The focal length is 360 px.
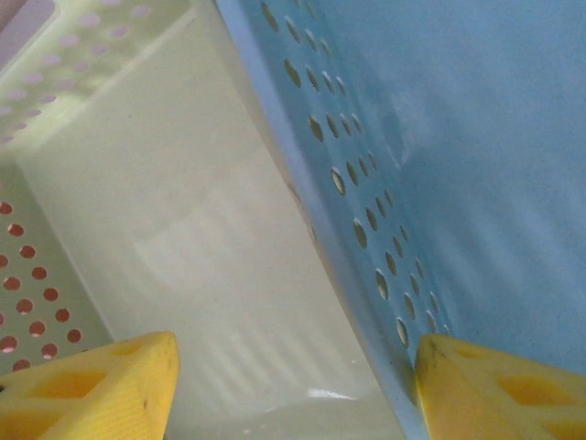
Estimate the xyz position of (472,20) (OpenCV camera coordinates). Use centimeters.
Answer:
(6.7, -7.4, 13.1)

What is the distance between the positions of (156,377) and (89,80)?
0.167m

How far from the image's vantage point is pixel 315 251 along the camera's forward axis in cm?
17.3

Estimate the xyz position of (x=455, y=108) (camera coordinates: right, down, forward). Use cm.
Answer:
(6.4, -4.4, 14.0)

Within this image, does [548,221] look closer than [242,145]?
Yes

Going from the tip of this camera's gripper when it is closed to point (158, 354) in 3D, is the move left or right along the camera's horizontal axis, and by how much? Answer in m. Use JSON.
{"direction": "left", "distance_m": 0.032}

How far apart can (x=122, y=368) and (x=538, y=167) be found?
15.1 centimetres

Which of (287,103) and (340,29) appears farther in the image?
(340,29)

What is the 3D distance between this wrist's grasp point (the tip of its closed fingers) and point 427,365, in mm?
32

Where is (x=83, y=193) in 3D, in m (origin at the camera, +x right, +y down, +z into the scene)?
(-0.125, -0.016, 0.215)

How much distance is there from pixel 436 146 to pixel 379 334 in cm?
9.3

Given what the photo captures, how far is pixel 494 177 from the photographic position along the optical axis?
141 mm

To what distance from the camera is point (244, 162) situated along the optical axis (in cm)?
17.4

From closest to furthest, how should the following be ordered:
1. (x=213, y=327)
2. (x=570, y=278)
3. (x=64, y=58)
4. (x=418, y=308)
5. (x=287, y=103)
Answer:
(x=287, y=103), (x=418, y=308), (x=570, y=278), (x=64, y=58), (x=213, y=327)

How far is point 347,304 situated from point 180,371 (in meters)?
0.179

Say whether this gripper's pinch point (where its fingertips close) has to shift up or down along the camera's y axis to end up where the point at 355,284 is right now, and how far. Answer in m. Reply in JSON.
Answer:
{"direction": "up", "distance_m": 0.019}

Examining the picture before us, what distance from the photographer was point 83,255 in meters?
0.229

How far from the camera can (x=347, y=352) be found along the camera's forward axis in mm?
180

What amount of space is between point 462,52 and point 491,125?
29 mm

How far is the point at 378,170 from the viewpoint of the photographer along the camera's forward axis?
13.6 centimetres

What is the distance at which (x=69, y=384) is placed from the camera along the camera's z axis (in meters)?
0.072

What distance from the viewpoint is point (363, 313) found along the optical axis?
8.3cm

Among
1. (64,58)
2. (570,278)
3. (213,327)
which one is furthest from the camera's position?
(213,327)

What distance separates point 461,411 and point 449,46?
0.126 meters

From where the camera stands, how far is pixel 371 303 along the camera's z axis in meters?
0.083

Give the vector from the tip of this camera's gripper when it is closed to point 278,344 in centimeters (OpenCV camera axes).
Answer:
(-0.8, 3.3, 9.8)

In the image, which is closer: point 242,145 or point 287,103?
point 287,103
